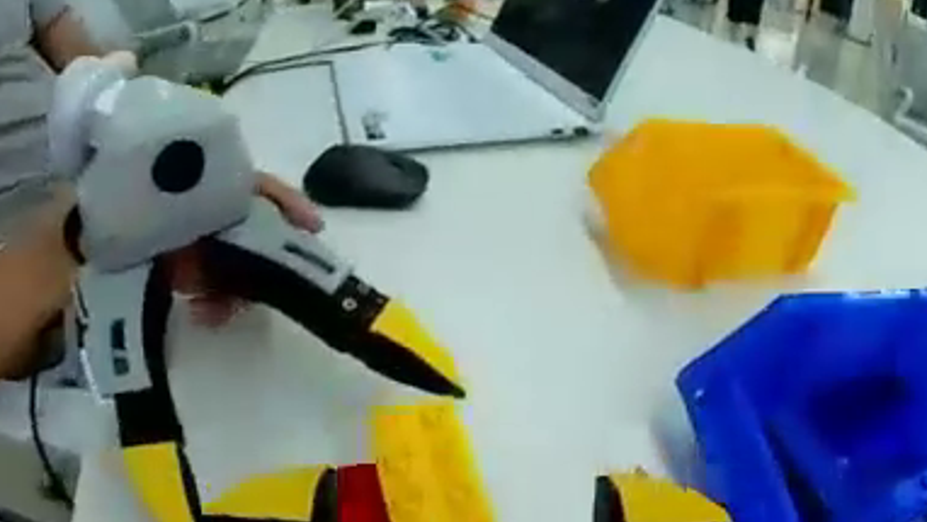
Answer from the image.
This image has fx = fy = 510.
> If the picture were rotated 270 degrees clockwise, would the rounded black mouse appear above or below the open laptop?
below
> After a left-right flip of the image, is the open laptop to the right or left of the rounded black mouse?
left
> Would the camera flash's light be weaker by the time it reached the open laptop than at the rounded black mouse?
yes
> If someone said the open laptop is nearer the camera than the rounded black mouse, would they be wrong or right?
wrong
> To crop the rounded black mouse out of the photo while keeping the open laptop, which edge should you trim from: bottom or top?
bottom
